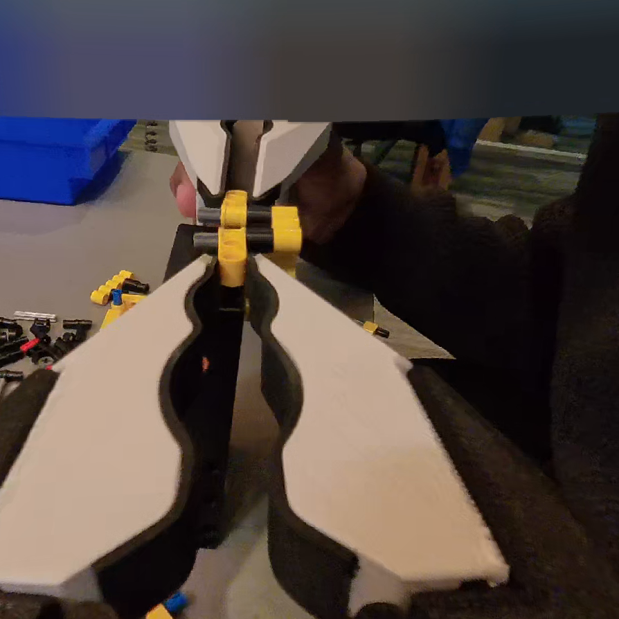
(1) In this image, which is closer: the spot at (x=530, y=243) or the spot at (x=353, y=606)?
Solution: spot at (x=353, y=606)
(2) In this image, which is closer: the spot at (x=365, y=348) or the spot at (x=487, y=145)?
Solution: spot at (x=365, y=348)
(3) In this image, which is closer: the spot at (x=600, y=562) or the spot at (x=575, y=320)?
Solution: spot at (x=600, y=562)
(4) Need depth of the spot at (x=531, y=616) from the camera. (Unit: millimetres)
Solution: 64
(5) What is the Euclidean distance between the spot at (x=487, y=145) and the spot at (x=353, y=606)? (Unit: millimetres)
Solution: 4456
